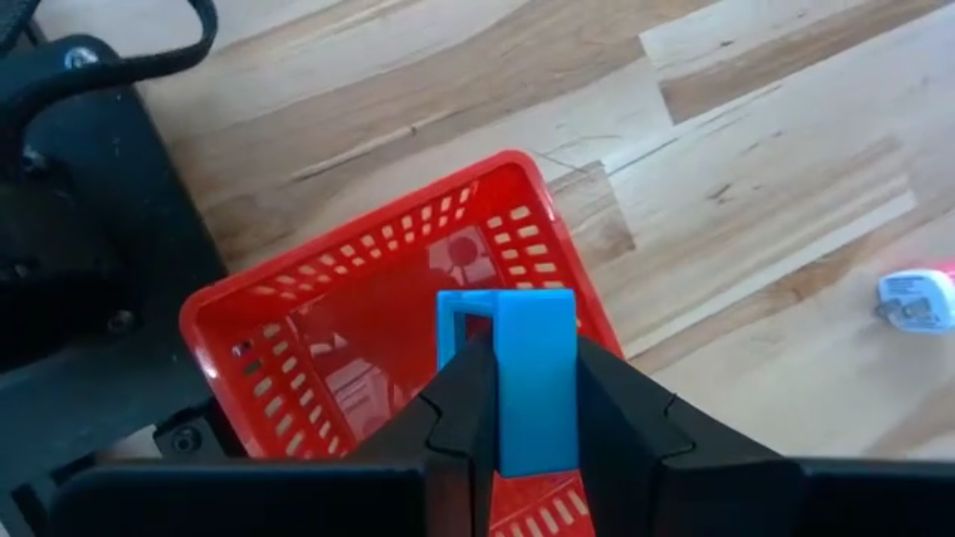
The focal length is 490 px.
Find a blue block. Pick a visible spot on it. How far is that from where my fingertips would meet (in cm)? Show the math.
Where the fingertips would meet: at (525, 357), depth ≈ 11.0 cm
Blue block: at (533, 322), depth ≈ 8.9 cm
Forward = object depth − fingertip depth = 8.9 − 11.0 = -2.1 cm
Right of the fingertips ≈ 0.0 cm
Down from the fingertips ≈ -1.0 cm
Total distance = √(forward² + right² + down²) = √((-2.1)² + 0.0² + (-1.0)²) = 2.3 cm
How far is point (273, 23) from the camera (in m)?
0.182
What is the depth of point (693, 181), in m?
0.222
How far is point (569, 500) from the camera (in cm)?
21.0
